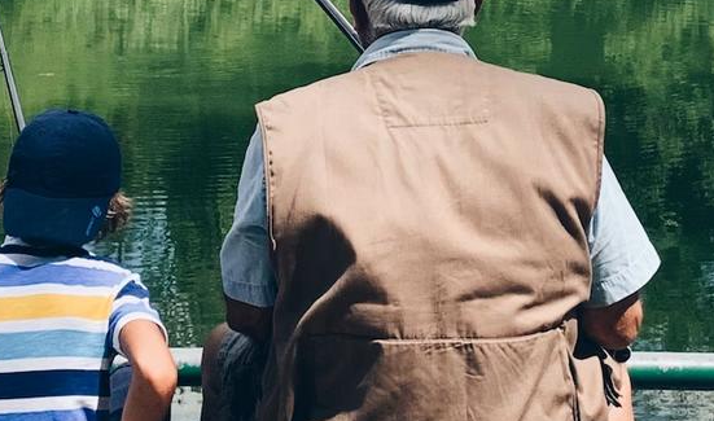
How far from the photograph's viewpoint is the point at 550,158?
2.11m

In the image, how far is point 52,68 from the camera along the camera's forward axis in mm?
11983

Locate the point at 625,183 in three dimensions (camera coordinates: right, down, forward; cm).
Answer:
(133, -14, 907)

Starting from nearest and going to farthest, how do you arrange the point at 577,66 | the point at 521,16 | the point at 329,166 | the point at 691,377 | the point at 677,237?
the point at 329,166, the point at 691,377, the point at 677,237, the point at 577,66, the point at 521,16

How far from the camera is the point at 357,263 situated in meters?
2.06

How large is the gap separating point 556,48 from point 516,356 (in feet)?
38.7

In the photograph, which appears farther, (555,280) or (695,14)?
(695,14)

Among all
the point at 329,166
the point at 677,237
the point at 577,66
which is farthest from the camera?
the point at 577,66

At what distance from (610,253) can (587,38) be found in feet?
40.3

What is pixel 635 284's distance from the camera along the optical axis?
89.1 inches

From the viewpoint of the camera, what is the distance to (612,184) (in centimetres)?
226

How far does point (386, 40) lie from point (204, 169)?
6.67 metres

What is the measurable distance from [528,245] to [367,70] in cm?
28

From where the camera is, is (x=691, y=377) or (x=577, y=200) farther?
(x=691, y=377)

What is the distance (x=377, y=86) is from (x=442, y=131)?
9 centimetres

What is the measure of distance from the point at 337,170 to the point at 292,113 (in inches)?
3.4

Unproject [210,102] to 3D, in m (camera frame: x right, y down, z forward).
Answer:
(-0.89, -0.65, 10.90)

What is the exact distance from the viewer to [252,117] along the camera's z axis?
10.3m

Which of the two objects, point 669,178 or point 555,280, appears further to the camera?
point 669,178

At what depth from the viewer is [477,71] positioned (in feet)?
7.08

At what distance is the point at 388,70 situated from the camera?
2.15 metres

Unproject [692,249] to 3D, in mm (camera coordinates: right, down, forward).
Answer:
(1437, 166, 7875)

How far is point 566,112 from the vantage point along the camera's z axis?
212 cm
